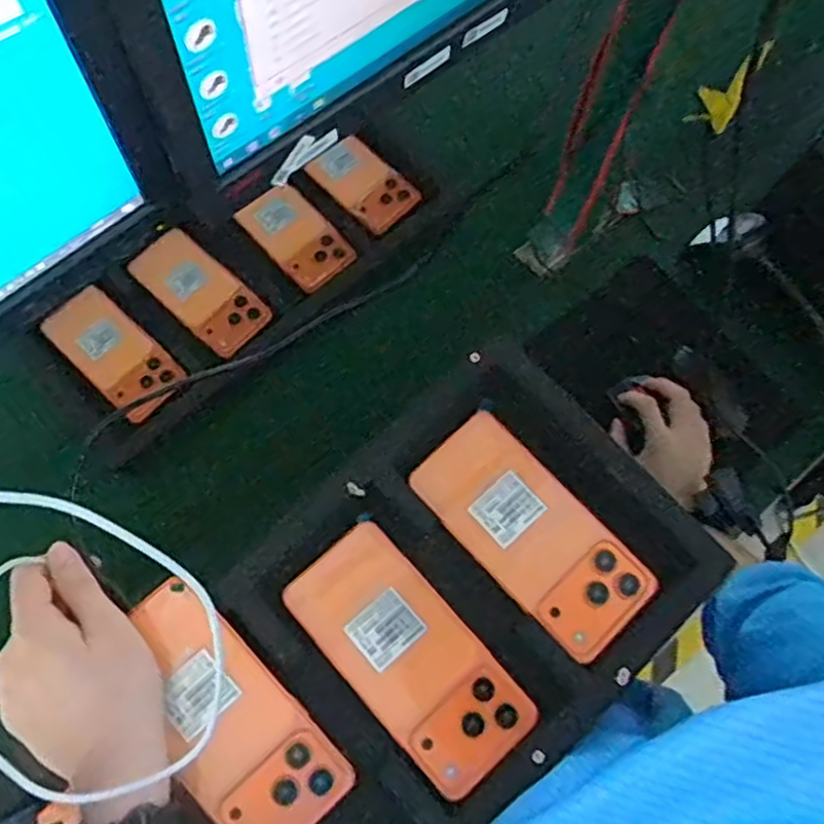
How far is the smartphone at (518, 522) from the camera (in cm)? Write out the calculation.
Edges: (443, 443), (626, 627)
Actual size across the view ≈ 16.8 cm
Size in pixels = √((626 − 443)² + (627 − 443)²) = 260 px
Focal length ≈ 720 px
Depth = focal length × actual size / size in pixels = 720 × 16.8 / 260 = 46.5 cm
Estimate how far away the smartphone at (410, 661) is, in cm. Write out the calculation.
Edges: (320, 556), (498, 764)
Actual size across the view ≈ 17.0 cm
Size in pixels = √((498 − 320)² + (764 − 556)²) = 274 px
Depth = focal length × actual size / size in pixels = 720 × 17.0 / 274 = 44.7 cm
